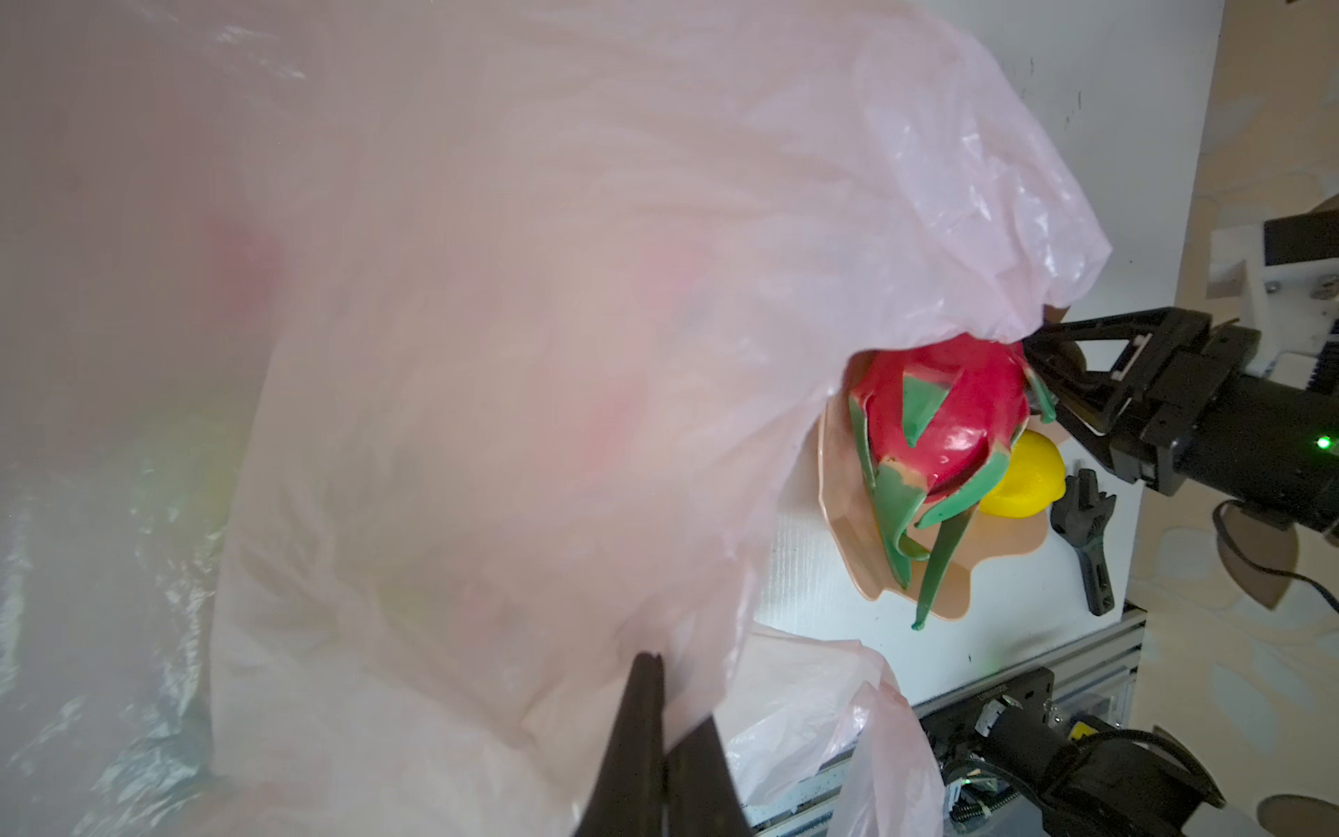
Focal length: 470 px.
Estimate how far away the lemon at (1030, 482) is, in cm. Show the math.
Physical size ≈ 5.9 cm
Endpoints: (1010, 517), (1054, 442)
Size in pixels = √((1054 - 1010)² + (517 - 442)²) = 87 px
Distance = focal length × physical size / size in pixels = 470 × 5.9 / 87 = 31.9 cm
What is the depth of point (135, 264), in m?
0.18
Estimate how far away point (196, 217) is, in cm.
18.8
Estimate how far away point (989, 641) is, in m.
0.47
